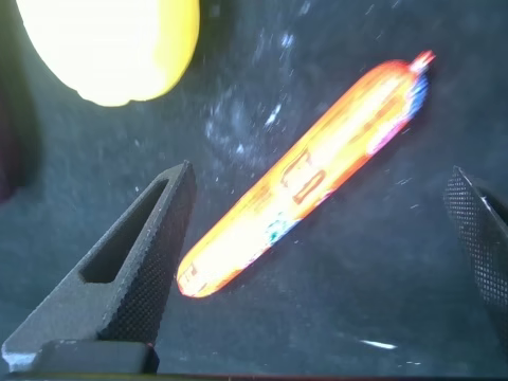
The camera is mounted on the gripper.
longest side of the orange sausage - 17.2cm.
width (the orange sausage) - 2.7cm.
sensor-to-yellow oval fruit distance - 12.7cm.
